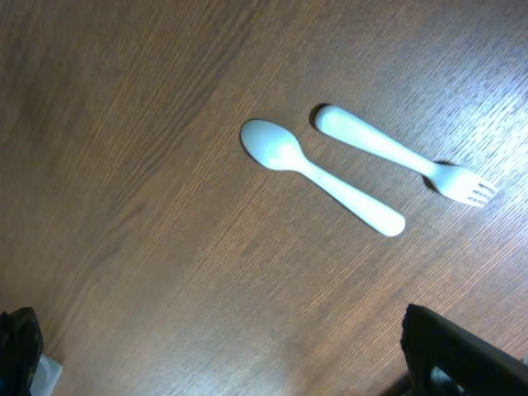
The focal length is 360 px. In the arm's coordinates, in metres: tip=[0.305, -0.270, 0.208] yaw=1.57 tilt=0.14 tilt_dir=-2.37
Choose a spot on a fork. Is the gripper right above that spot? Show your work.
Fork: pixel (461, 185)
Where the gripper would land: (239, 155)
Offset right in the image ≈ 0.175 m
Offset up in the image ≈ -0.016 m
Image right, in the arm's axes = (cos(yaw), sin(yaw)) = (cos(1.57), sin(1.57)) = (0.001, 1.000)
Image up, in the arm's axes = (-sin(yaw), cos(yaw)) = (-1.000, 0.001)
Move = offset right × image right + offset up × image up = 0.175 × (0.001, 1.000) + (-0.016) × (-1.000, 0.001) = (0.016, 0.175) m
Target = tip + move = (0.305, -0.270) + (0.016, 0.175) = (0.321, -0.095) m
Length of the move = √(0.016² + 0.175²) = 0.176 m
Lined up (within 0.02 m)? 0.176 ≥ 0.02, so no
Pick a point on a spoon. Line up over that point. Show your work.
Spoon: pixel (271, 143)
Where the gripper would land: (239, 155)
Offset right in the image ≈ 0.026 m
Offset up in the image ≈ 0.013 m
Image right, in the arm's axes = (cos(yaw), sin(yaw)) = (cos(1.57), sin(1.57)) = (0.001, 1.000)
Image up, in the arm's axes = (-sin(yaw), cos(yaw)) = (-1.000, 0.001)
Move = offset right × image right + offset up × image up = 0.026 × (0.001, 1.000) + 0.013 × (-1.000, 0.001) = (-0.013, 0.026) m
Target = tip + move = (0.305, -0.270) + (-0.013, 0.026) = (0.292, -0.244) m
Length of the move = √((-0.013)² + 0.026²) = 0.029 m
Already lined up (within 0.02 m)? 0.029 ≥ 0.02, so no
